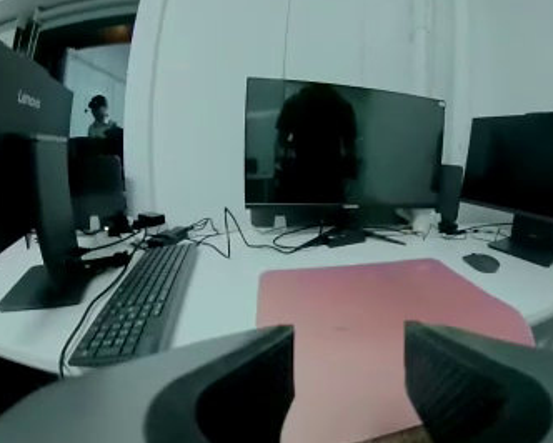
[INFO] point (x=283, y=340) observed depth: 8.5 centimetres
[INFO] nearer item, point (x=520, y=10) vs point (x=212, y=298): point (x=212, y=298)
[INFO] measured depth of point (x=495, y=214): 78.4 centimetres
